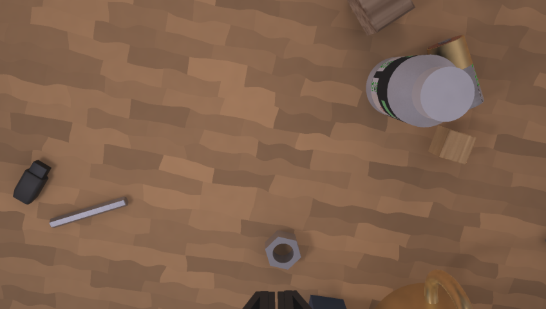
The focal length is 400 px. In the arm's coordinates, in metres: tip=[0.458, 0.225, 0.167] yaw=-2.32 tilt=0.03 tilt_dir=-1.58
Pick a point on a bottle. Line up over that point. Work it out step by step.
Bottle: at (420, 89)
Where the gripper would land: (268, 171)
Error right in the picture ≈ 0.083 m
Error up in the picture ≈ 0.066 m
Picture right, in the arm's axes = (cos(yaw), sin(yaw)) = (cos(-2.32), sin(-2.32)) = (-0.681, -0.732)
Picture up, in the arm's axes = (-sin(yaw), cos(yaw)) = (0.732, -0.681)
Move = error right · picture right + error up · picture up = 0.083 · (-0.681, -0.732) + 0.066 · (0.732, -0.681) = (-0.008, -0.106) m
Target = tip + move = (0.458, 0.225) + (-0.008, -0.106) = (0.450, 0.119) m
Distance to move = √((-0.008)² + (-0.106)²) = 0.106 m
Lined up before moving (within 0.02 m)? 0.106 ≥ 0.02, so no
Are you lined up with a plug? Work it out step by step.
Plug: at (31, 182)
Where the gripper would land: (268, 171)
Error right in the picture ≈ -0.180 m
Error up in the picture ≈ 0.000 m
Picture right, in the arm's axes = (cos(yaw), sin(yaw)) = (cos(-2.32), sin(-2.32)) = (-0.681, -0.732)
Picture up, in the arm's axes = (-sin(yaw), cos(yaw)) = (0.732, -0.681)
Move = error right · picture right + error up · picture up = -0.180 · (-0.681, -0.732) + 0.000 · (0.732, -0.681) = (0.123, 0.132) m
Target = tip + move = (0.458, 0.225) + (0.123, 0.132) = (0.581, 0.357) m
Distance to move = √(0.123² + 0.132²) = 0.180 m
Lined up (within 0.02 m)? 0.180 ≥ 0.02, so no
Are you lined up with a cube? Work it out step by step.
Cube: at (452, 145)
Where the gripper would land: (268, 171)
Error right in the picture ≈ 0.135 m
Error up in the picture ≈ 0.021 m
Picture right, in the arm's axes = (cos(yaw), sin(yaw)) = (cos(-2.32), sin(-2.32)) = (-0.681, -0.732)
Picture up, in the arm's axes = (-sin(yaw), cos(yaw)) = (0.732, -0.681)
Move = error right · picture right + error up · picture up = 0.135 · (-0.681, -0.732) + 0.021 · (0.732, -0.681) = (-0.077, -0.113) m
Target = tip + move = (0.458, 0.225) + (-0.077, -0.113) = (0.381, 0.112) m
Distance to move = √((-0.077)² + (-0.113)²) = 0.137 m
Lined up (within 0.02 m)? 0.137 ≥ 0.02, so no
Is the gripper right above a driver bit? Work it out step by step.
Driver bit: at (89, 212)
Where the gripper would land: (268, 171)
Error right in the picture ≈ -0.142 m
Error up in the picture ≈ -0.027 m
Picture right, in the arm's axes = (cos(yaw), sin(yaw)) = (cos(-2.32), sin(-2.32)) = (-0.681, -0.732)
Picture up, in the arm's axes = (-sin(yaw), cos(yaw)) = (0.732, -0.681)
Move = error right · picture right + error up · picture up = -0.142 · (-0.681, -0.732) + (-0.027) · (0.732, -0.681) = (0.077, 0.122) m
Target = tip + move = (0.458, 0.225) + (0.077, 0.122) = (0.535, 0.347) m
Distance to move = √(0.077² + 0.122²) = 0.144 m
Lined up (within 0.02 m)? 0.144 ≥ 0.02, so no
